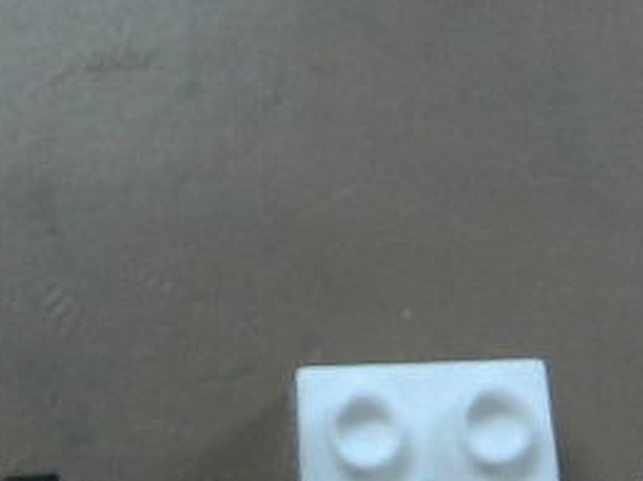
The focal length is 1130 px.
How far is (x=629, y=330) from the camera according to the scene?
0.17 meters

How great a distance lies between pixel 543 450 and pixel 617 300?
3.4cm

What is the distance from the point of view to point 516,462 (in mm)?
145

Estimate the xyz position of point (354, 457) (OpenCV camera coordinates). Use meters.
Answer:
(0.004, 0.026, 0.142)

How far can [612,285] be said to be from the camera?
0.17 meters

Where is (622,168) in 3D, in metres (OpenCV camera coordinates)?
(0.046, -0.011, 0.176)

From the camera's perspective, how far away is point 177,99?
0.17 meters

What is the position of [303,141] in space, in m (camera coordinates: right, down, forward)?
(-0.003, -0.015, 0.174)

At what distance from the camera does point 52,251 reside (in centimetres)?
16.8

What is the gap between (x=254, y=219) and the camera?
170 mm

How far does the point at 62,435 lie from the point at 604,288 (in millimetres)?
81

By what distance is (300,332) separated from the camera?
0.549 feet

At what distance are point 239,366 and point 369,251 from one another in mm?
25

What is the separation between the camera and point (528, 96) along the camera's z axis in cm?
17.7

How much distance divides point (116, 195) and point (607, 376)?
7.6 cm

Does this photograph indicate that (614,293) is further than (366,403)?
Yes

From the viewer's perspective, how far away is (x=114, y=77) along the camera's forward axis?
174 millimetres

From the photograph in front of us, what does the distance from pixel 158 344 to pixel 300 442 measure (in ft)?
0.10
